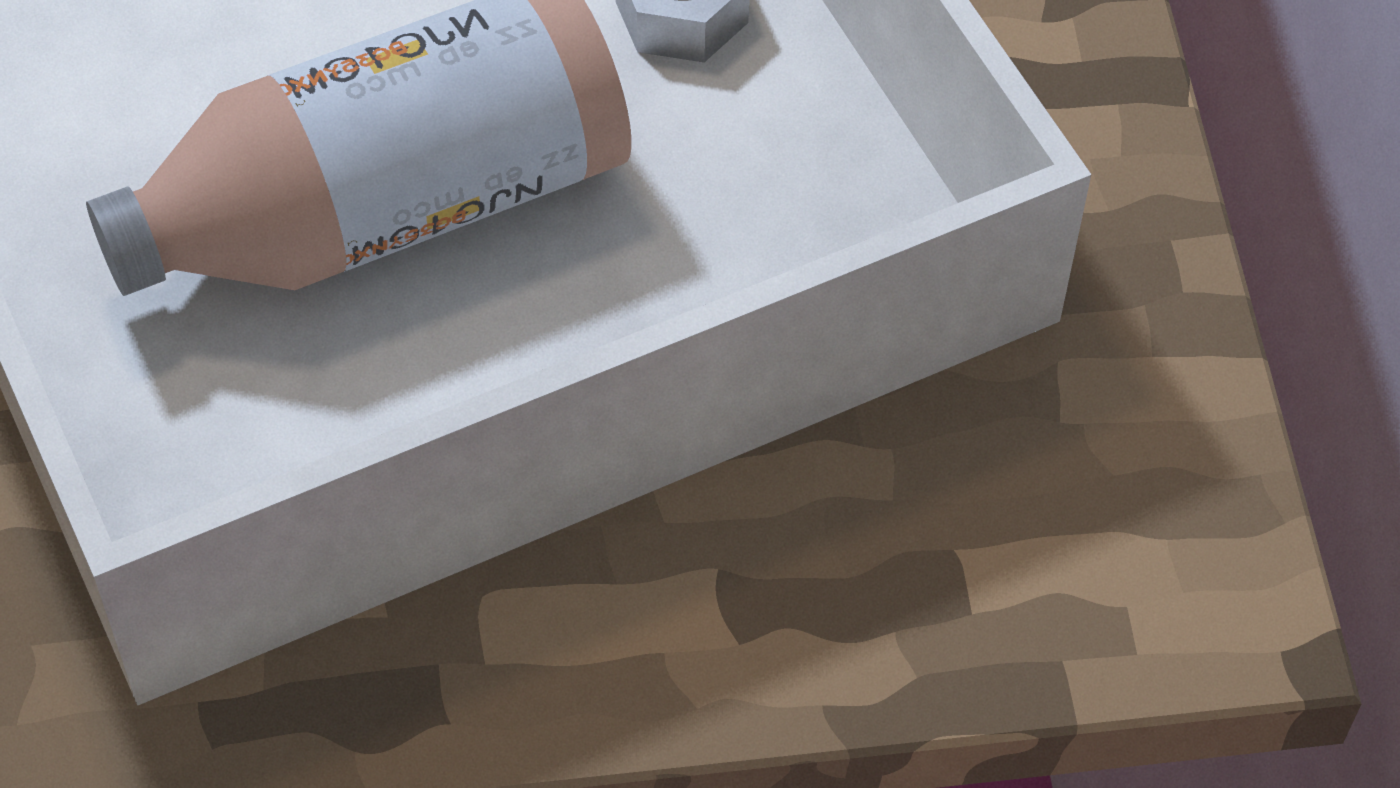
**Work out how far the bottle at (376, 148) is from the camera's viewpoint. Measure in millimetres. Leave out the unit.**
840

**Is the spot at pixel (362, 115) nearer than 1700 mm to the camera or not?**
yes

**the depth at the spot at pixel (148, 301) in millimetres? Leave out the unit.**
878

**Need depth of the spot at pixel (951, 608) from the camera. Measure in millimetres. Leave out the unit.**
829

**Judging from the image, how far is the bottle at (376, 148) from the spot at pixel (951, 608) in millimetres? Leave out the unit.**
214

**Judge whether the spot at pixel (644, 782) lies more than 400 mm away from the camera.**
yes

